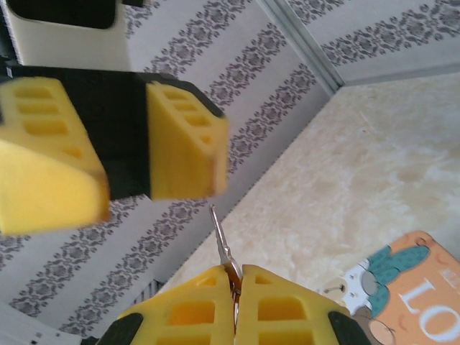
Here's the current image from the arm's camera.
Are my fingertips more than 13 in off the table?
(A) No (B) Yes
(A) No
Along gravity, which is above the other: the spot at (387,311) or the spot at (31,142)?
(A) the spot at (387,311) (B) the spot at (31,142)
(B) the spot at (31,142)
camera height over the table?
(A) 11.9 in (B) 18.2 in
(A) 11.9 in
